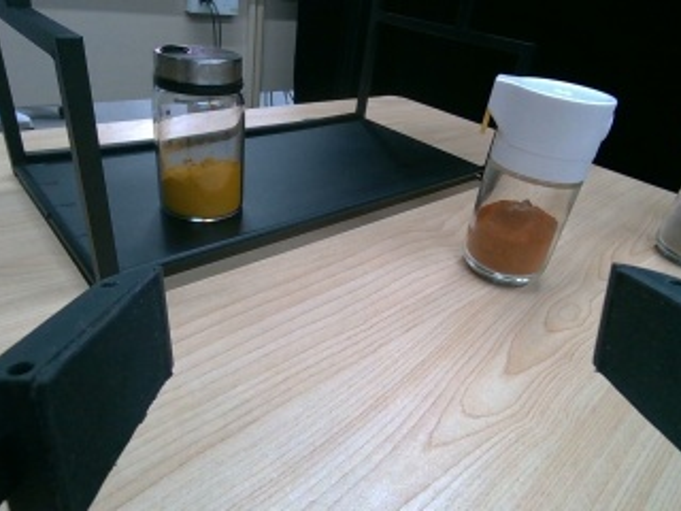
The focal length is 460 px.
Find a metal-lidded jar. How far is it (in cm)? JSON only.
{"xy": [198, 101], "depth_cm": 33.1}
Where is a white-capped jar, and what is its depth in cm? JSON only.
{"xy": [552, 116], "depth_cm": 31.6}
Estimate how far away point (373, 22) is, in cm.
62.9
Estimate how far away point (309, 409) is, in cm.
24.6
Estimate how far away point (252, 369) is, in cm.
26.5
